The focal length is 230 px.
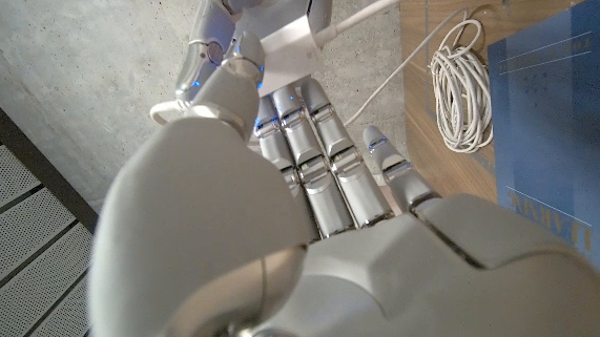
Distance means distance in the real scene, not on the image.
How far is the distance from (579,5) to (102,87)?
117.9 centimetres

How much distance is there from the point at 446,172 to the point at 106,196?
4.659 feet

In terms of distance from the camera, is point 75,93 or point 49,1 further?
point 75,93

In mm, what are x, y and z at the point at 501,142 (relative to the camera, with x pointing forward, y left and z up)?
(298, -266, 32)

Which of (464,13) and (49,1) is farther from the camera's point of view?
(49,1)

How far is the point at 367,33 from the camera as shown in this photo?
744mm

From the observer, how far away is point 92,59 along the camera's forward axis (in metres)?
0.833

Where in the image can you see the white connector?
(292,50)

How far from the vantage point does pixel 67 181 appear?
44.31 inches

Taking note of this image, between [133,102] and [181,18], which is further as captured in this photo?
[133,102]

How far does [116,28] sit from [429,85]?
0.959m

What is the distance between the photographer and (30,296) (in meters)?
0.940

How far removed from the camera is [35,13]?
0.781 metres

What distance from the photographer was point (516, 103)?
261 mm

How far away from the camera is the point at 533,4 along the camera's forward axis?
0.243 metres

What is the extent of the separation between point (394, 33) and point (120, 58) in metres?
0.917

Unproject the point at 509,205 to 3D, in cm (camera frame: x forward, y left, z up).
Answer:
(30.2, -28.0, -4.5)

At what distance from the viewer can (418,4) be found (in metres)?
0.552
